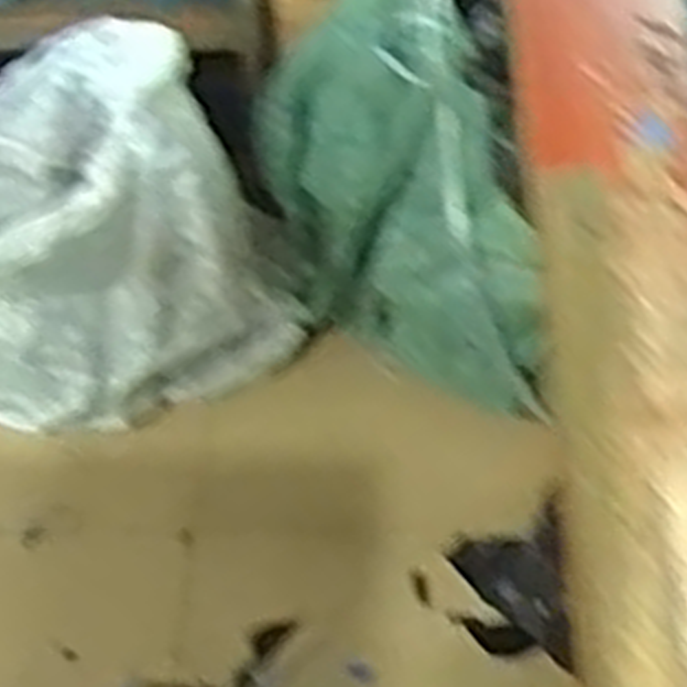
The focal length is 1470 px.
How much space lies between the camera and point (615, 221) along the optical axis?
2.662ft

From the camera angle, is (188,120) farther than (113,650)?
No

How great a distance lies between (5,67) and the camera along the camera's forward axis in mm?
1798

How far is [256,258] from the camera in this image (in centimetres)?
191.7

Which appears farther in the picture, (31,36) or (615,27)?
(31,36)

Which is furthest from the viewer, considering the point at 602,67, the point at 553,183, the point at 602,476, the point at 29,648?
the point at 29,648

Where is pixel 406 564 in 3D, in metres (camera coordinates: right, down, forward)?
(0.078, 0.274, 1.820)

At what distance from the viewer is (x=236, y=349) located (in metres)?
1.98

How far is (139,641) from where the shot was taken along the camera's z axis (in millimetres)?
1814

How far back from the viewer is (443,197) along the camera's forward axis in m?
1.81

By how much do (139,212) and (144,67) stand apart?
6.84 inches

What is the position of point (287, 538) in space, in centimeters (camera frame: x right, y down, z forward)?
(-7.0, 24.5, 186.4)

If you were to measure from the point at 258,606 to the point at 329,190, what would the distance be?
52.9 centimetres

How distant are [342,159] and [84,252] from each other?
337 millimetres

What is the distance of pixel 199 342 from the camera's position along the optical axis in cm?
195.5

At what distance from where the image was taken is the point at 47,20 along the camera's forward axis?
1884 millimetres

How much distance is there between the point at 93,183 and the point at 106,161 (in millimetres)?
32

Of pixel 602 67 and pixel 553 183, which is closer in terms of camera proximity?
pixel 553 183

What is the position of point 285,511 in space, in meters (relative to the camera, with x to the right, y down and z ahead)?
(-0.074, 0.215, 1.888)

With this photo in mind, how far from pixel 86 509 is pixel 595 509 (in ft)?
4.34

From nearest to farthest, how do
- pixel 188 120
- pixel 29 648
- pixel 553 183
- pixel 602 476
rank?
pixel 602 476 < pixel 553 183 < pixel 188 120 < pixel 29 648

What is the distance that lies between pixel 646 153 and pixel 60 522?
117.8 cm

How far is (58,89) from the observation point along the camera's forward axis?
1.77m
